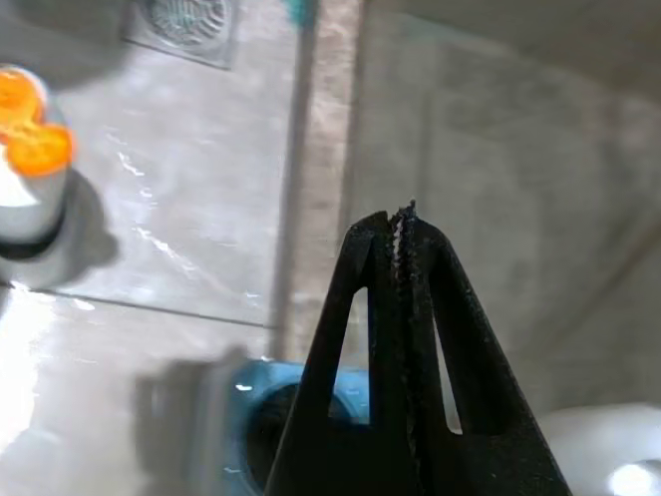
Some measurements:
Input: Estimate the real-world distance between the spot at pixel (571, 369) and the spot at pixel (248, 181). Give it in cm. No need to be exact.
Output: 38
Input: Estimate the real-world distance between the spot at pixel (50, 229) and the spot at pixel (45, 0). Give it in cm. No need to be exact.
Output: 30
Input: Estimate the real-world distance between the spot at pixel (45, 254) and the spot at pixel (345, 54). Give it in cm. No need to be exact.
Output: 32
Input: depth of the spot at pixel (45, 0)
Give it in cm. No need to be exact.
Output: 58
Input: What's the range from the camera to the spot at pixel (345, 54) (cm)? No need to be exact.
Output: 60
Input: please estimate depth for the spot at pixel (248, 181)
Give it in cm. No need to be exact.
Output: 61
